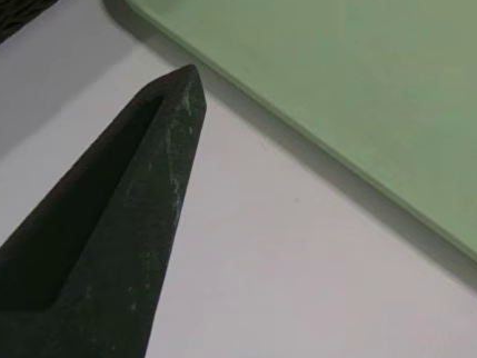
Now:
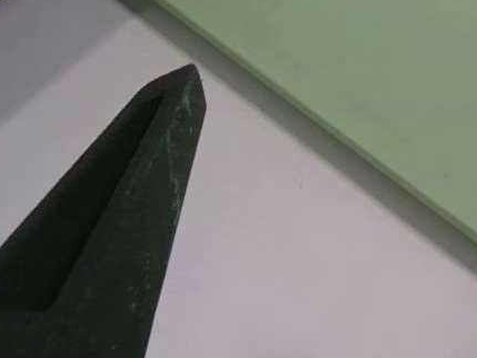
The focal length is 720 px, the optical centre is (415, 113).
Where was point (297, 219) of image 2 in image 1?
[295, 233]
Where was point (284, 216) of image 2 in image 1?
[282, 230]
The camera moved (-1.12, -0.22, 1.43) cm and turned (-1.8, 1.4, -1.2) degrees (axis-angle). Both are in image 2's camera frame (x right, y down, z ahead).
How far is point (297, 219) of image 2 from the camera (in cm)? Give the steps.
Match in image 1: (295, 233)
Lens distortion: small
With the camera's turn undone = (295, 233) rotated by (1.8, -1.4, 1.2) degrees = (275, 208)
Parallax in x = 275 - 297 = -22 px
Pixels from centre = 275 - 415 = -140 px
Depth = (focal length * move right - pixels from centre * move ahead) / parallax = (720 * (-1.12) - (-140) * 1.43) / (-22) = (-806.4 - (-200.2)) / (-22) = -606.2 / (-22) = 27.6 cm
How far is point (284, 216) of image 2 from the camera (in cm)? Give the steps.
Match in image 1: (282, 230)
Lens distortion: small
With the camera's turn undone = (282, 230) rotated by (1.8, -1.4, 1.2) degrees = (262, 204)
Parallax in x = 262 - 284 = -22 px
Pixels from centre = 262 - 415 = -153 px
Depth = (focal length * move right - pixels from centre * move ahead) / parallax = (720 * (-1.12) - (-153) * 1.43) / (-22) = (-806.4 - (-218.79)) / (-22) = -587.61 / (-22) = 26.7 cm
